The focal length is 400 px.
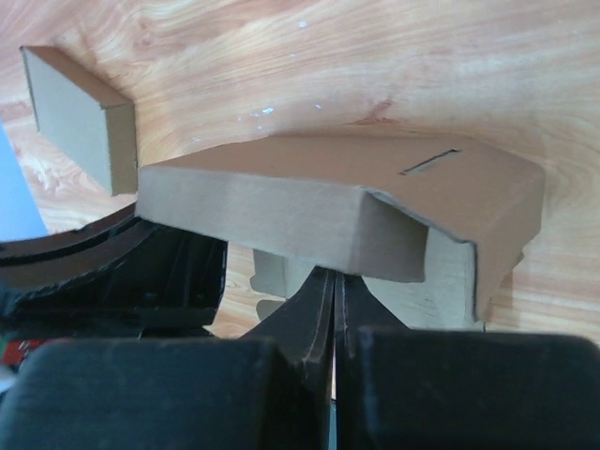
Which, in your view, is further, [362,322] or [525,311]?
[525,311]

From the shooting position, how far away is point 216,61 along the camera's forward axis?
25.2 cm

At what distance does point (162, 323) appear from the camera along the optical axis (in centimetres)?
19.5

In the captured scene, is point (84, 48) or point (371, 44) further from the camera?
point (84, 48)

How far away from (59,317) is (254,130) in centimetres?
14.5

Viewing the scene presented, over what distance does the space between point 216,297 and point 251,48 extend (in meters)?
0.140

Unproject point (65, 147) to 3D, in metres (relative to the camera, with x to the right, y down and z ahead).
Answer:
(-0.217, -0.072, 0.390)

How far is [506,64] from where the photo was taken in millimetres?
145

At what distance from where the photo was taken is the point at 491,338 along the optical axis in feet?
0.107

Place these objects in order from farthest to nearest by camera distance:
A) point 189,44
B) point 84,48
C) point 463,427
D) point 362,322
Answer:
point 84,48 > point 189,44 > point 362,322 > point 463,427

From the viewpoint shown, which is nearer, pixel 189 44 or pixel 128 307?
pixel 128 307

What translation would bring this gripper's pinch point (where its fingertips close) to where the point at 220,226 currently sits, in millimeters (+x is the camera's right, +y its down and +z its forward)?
(-36, -17, 1)

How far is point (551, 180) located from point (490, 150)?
2.6 centimetres

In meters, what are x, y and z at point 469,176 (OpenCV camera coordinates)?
(0.056, -0.016, 0.128)

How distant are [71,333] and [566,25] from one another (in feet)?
0.686

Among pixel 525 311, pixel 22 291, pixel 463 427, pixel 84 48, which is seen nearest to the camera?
pixel 463 427

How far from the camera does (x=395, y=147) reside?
16.1cm

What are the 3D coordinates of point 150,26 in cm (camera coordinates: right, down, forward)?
(-10.2, -13.6, 28.3)

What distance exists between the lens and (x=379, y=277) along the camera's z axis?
11.7cm

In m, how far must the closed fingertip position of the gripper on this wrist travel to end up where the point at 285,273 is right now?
0.128

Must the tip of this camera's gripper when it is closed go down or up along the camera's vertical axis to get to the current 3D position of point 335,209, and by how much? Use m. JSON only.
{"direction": "up", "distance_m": 0.022}

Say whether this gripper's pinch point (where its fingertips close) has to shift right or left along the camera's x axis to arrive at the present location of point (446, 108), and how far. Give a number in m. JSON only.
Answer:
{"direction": "right", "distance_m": 0.056}

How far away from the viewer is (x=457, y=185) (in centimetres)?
12.1

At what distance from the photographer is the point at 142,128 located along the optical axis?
337 millimetres

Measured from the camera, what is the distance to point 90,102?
0.326 meters

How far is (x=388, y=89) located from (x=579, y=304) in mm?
124

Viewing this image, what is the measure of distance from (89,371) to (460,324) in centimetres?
18.7
